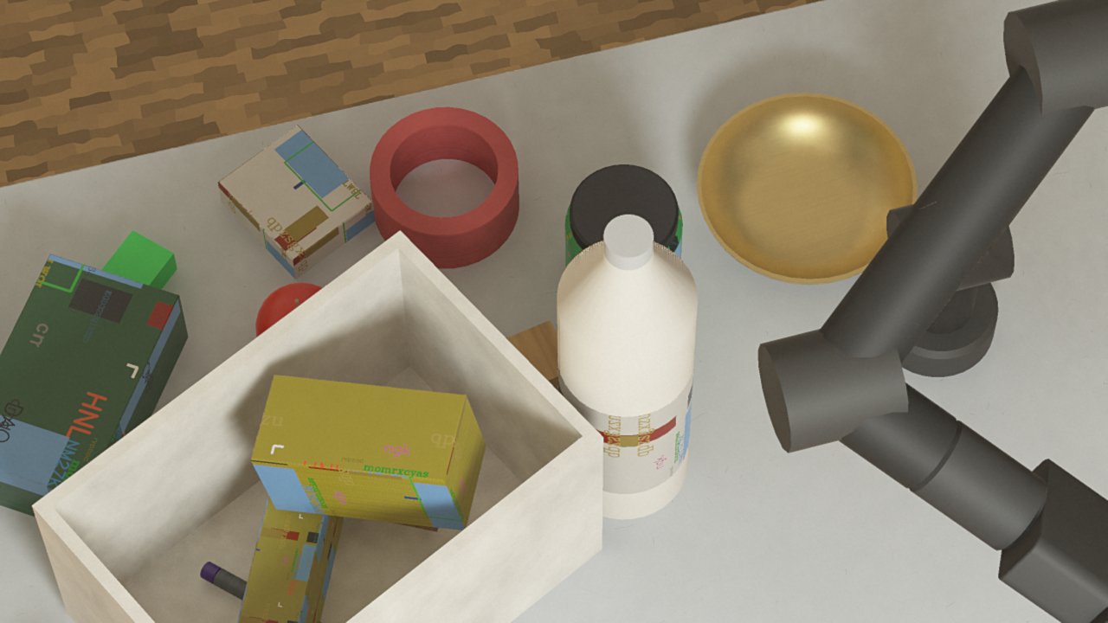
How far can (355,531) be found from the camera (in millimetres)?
2344

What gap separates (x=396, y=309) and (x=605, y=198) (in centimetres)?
16.0

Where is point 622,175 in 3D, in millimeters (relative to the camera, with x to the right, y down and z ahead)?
(47, -92, 2354)

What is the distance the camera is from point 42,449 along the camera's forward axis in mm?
2309

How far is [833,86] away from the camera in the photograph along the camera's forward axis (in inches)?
98.93

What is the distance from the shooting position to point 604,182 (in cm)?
235.1

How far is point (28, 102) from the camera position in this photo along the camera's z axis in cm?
350.6

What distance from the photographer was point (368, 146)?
8.175 ft

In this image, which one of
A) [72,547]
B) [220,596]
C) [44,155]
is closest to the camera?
[72,547]

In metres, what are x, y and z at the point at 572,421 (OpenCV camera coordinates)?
(0.012, 0.070, 2.196)

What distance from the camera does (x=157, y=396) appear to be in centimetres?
238.8

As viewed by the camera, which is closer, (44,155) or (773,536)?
(773,536)

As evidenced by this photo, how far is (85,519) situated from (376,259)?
0.25 m

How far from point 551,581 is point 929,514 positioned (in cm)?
26.1

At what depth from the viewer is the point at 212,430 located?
2.25m

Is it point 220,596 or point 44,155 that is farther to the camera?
point 44,155

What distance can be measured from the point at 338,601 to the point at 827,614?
326mm

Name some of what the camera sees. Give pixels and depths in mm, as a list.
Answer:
- box [369, 452]: 2188 mm
- bowl [803, 187]: 2468 mm
